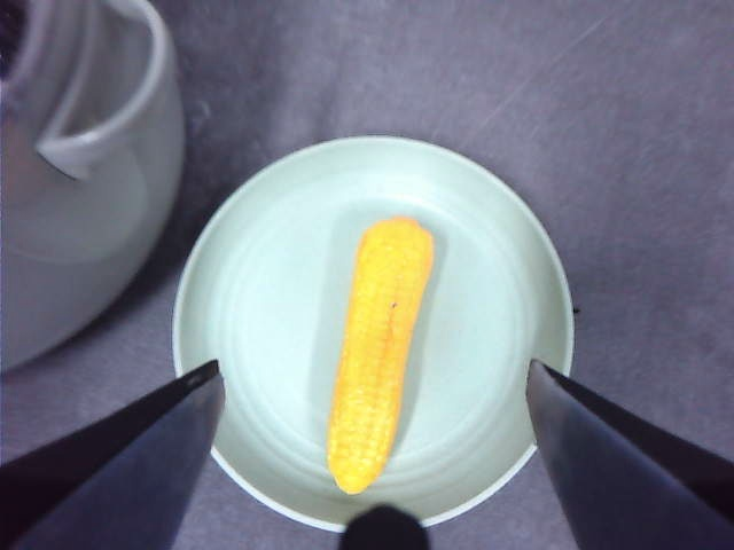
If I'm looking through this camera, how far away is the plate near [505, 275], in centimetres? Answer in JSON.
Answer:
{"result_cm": 28}
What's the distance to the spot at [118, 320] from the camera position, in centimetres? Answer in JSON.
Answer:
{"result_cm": 29}
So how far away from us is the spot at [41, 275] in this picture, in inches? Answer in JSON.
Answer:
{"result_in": 8}
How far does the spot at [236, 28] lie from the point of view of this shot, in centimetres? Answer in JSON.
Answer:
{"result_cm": 34}
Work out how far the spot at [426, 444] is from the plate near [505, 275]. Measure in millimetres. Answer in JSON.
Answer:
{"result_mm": 99}
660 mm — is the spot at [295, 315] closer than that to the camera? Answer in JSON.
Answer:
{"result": true}
